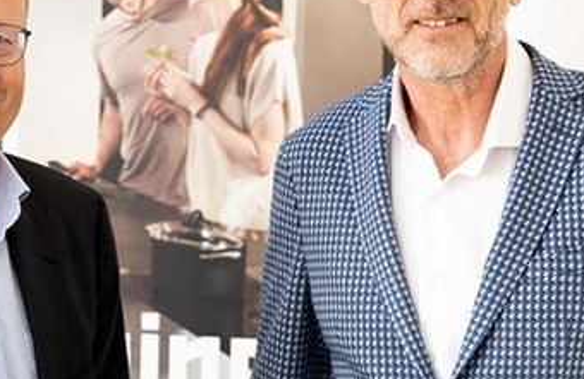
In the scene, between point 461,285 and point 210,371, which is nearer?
point 461,285

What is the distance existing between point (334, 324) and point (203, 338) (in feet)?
2.92

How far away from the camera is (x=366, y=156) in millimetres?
1899

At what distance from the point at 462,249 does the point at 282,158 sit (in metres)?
0.32

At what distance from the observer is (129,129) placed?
277 cm

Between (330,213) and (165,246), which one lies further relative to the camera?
(165,246)

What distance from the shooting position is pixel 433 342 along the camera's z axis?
1822 millimetres

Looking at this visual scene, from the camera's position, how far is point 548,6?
2.50 meters

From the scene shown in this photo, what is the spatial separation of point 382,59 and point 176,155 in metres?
0.40

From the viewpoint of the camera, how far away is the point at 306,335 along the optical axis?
2.02 m

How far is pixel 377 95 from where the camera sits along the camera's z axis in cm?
195

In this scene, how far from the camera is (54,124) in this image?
2.80 meters

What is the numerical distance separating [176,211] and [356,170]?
2.99ft

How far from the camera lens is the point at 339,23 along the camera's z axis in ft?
8.94

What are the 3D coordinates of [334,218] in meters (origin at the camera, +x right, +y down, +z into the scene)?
(0.05, 0.04, 1.92)

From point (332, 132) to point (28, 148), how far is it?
3.29 ft

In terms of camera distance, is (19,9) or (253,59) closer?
(19,9)

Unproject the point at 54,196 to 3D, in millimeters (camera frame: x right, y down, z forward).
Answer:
(-304, 9, 1976)

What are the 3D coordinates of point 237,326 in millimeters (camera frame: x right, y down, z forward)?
(-97, 245, 2771)

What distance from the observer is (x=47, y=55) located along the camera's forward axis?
109 inches

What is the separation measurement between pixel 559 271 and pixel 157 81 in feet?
3.81
